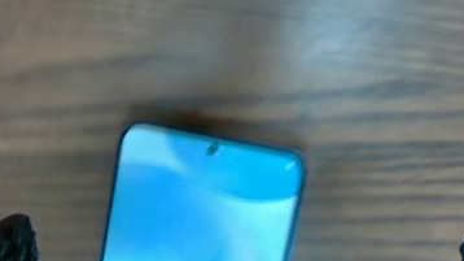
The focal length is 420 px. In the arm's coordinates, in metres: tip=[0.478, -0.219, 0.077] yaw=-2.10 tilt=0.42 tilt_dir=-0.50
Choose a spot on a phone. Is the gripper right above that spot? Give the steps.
Phone: at (205, 190)
Spot straight below the gripper: (239, 170)
Error right in the picture ≈ -0.013 m
Error up in the picture ≈ -0.009 m
Picture right, in the arm's axes = (cos(yaw), sin(yaw)) = (cos(-2.10), sin(-2.10)) = (-0.505, -0.863)
Picture up, in the arm's axes = (-sin(yaw), cos(yaw)) = (0.863, -0.505)
Move = error right * picture right + error up * picture up = -0.013 * (-0.505, -0.863) + (-0.009) * (0.863, -0.505) = (-0.001, 0.016) m
Target = tip + move = (0.478, -0.219) + (-0.001, 0.016) = (0.477, -0.203) m
Distance to move = sqrt((-0.001)^2 + 0.016^2) = 0.016 m
Lined up (within 0.02 m)? 0.016 < 0.02, so yes
